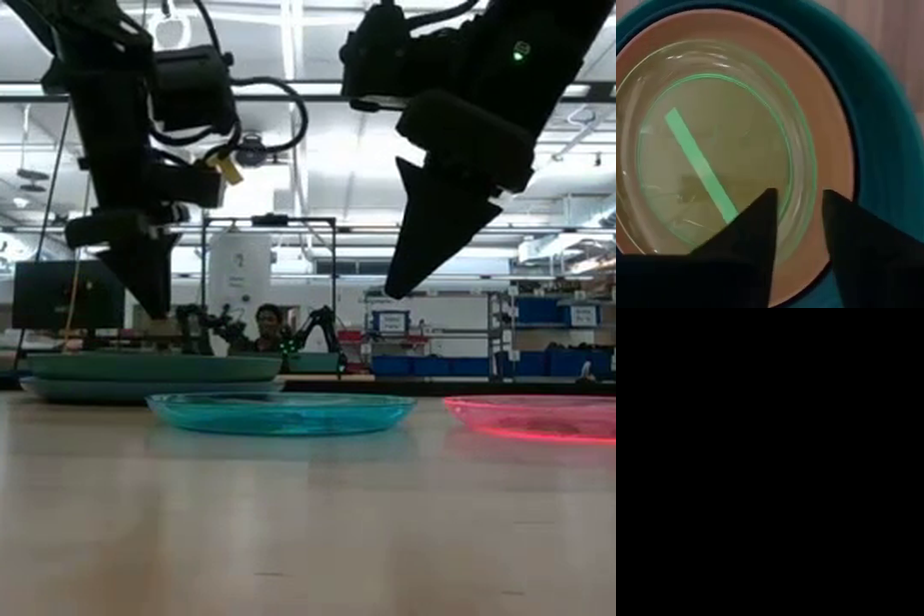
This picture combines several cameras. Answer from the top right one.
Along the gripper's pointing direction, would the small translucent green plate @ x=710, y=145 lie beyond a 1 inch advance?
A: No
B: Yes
B
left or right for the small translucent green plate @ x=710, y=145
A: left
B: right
A
